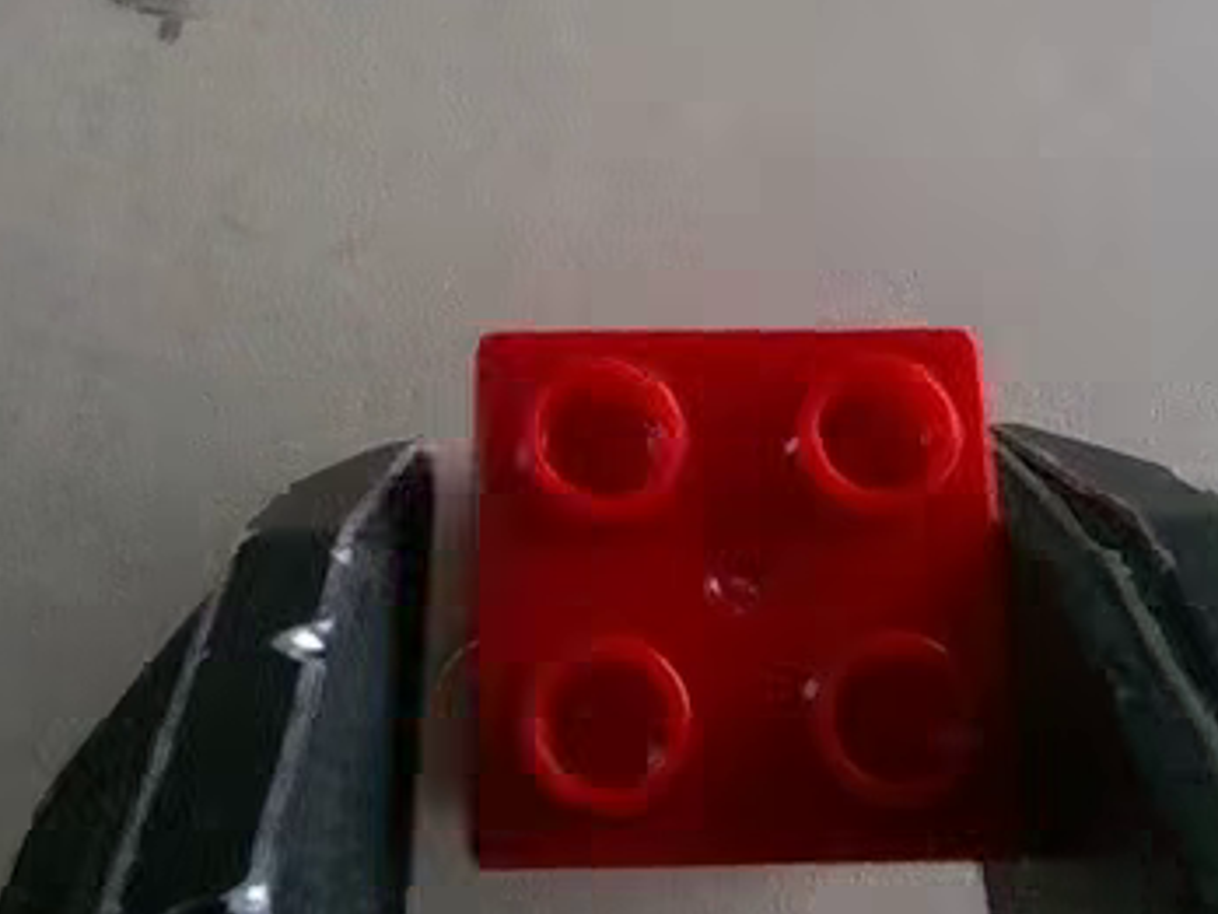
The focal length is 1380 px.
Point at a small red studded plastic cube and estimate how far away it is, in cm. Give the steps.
Location: (736, 527)
Endpoints: (741, 335), (745, 861)
Size in pixels = √((745 − 741)² + (861 − 335)²) = 526 px
Real size ≈ 3.1 cm
Distance = focal length × real size / size in pixels = 1380 × 3.1 / 526 = 8.1 cm
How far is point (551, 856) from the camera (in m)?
0.080
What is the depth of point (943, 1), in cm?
13.4
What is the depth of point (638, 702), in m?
0.083
